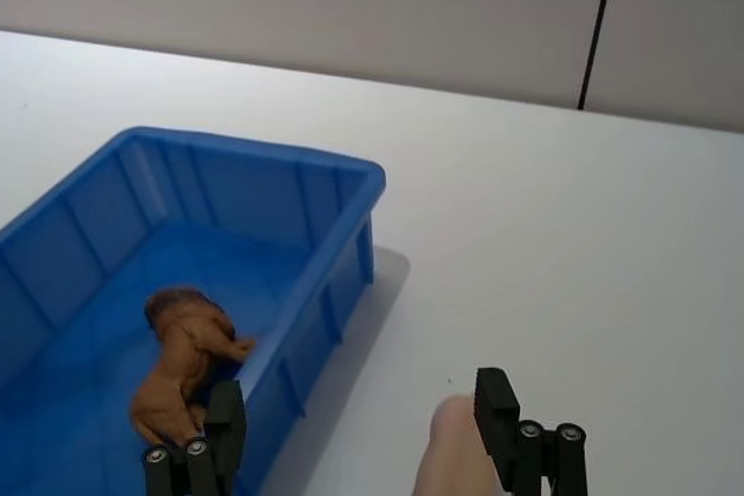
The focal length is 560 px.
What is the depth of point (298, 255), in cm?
35.6
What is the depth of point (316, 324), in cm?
26.5
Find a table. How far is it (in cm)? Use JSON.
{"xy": [599, 267], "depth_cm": 32.8}
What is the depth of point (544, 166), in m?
0.403
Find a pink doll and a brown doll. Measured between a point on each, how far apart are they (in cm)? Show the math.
Pink doll: at (447, 454), depth ~ 20.2 cm
Brown doll: at (183, 357), depth ~ 27.0 cm
Difference in the image plane ~ 11.8 cm
Depth difference = 27.0 - 20.2 = 6.8 cm
Total distance = sqrt(difference in the image plane**2 + depth difference**2) = sqrt(11.8**2 + 6.8**2) = 13.6 cm
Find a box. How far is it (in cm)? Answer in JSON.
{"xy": [319, 172], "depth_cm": 31.1}
